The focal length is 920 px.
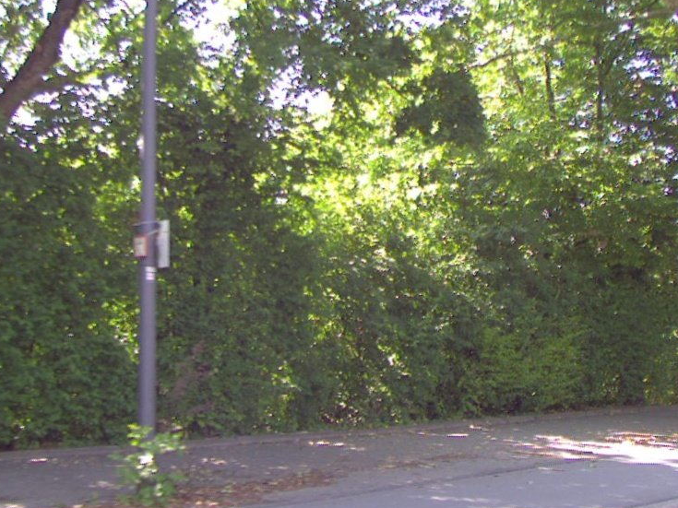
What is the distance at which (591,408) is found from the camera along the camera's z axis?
19823 millimetres

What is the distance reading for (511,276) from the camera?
1857cm

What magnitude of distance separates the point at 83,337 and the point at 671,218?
14073 millimetres

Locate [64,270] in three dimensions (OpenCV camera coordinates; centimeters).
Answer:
(-331, 18, 1076)

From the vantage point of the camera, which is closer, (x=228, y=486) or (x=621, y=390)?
(x=228, y=486)

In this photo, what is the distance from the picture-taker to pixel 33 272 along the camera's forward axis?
10851 mm

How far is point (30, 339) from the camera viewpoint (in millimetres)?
11116

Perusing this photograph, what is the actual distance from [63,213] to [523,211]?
10833mm

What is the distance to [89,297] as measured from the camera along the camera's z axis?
10944 mm

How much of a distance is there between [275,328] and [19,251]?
4.17m

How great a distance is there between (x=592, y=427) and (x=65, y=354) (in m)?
9.62

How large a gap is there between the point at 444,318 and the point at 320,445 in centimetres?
550

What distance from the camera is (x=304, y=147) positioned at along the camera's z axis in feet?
44.1

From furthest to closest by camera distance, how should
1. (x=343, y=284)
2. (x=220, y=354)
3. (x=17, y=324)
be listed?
(x=343, y=284), (x=220, y=354), (x=17, y=324)

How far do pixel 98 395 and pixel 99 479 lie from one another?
240cm

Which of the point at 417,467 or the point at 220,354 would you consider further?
the point at 220,354

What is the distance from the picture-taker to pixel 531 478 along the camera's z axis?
10191 mm

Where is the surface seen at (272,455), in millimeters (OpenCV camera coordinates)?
(-827, 2420, 11216)

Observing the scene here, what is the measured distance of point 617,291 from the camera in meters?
20.5

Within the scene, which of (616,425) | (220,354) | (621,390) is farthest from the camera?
(621,390)

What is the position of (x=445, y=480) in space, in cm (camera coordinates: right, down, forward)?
(111, 232, 974)

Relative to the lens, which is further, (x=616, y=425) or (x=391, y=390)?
(x=616, y=425)

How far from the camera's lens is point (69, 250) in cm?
1073
